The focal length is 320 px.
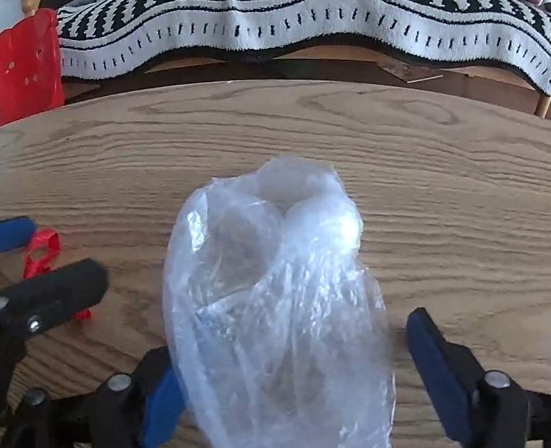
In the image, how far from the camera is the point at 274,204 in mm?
132

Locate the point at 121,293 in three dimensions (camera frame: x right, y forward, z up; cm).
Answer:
(-7.4, 13.9, -3.2)

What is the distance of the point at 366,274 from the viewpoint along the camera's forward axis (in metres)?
0.126

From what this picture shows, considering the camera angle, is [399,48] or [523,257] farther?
[399,48]

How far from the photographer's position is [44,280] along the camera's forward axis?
8.9 centimetres

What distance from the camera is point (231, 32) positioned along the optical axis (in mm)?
625

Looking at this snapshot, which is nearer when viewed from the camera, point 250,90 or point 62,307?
point 62,307

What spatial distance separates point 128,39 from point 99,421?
0.857 meters

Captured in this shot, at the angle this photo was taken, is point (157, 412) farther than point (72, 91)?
No

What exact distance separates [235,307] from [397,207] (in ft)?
0.316

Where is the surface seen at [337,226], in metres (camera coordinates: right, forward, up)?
(0.024, 0.123, -0.001)

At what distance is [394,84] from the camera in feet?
3.591

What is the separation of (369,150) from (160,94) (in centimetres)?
19.0

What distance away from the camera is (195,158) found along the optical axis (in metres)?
0.195

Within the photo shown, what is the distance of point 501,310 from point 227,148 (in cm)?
17.7

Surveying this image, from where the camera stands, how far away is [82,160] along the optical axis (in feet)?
0.695

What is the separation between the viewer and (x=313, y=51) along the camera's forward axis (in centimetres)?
67.3
